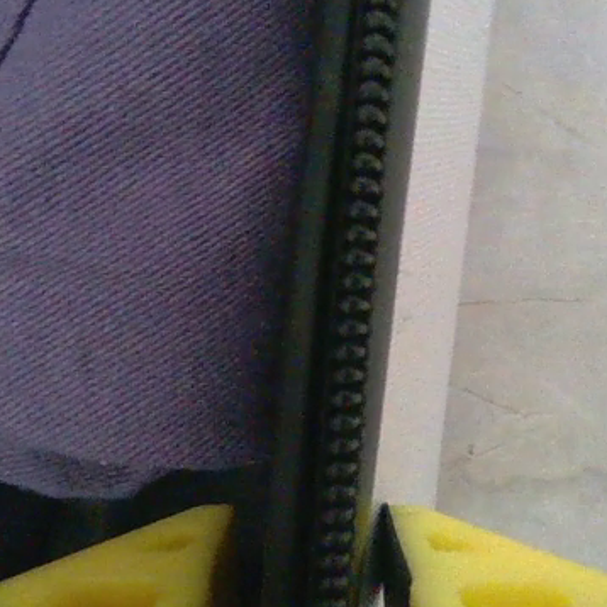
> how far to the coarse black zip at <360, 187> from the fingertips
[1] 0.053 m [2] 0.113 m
[1] 0.053 m
